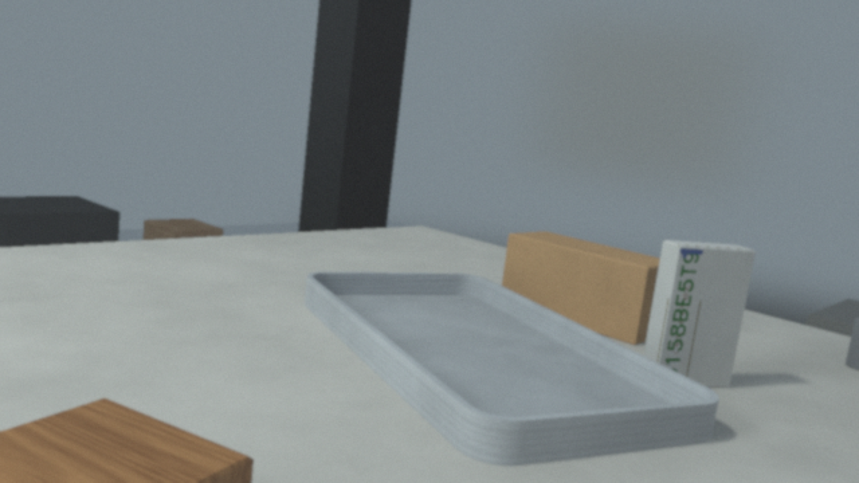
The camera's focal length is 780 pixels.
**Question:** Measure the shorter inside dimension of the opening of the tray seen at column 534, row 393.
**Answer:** approximately 10.2 centimeters

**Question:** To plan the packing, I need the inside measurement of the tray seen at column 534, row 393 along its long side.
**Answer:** approximately 19.1 centimeters

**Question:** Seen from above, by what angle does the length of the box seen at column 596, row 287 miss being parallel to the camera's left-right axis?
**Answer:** approximately 43 degrees

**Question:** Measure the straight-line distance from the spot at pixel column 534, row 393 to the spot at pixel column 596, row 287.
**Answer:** approximately 12.4 centimeters

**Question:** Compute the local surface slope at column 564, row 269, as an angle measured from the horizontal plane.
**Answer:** approximately 90 degrees

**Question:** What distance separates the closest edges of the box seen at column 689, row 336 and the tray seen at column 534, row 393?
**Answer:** approximately 0.9 centimeters

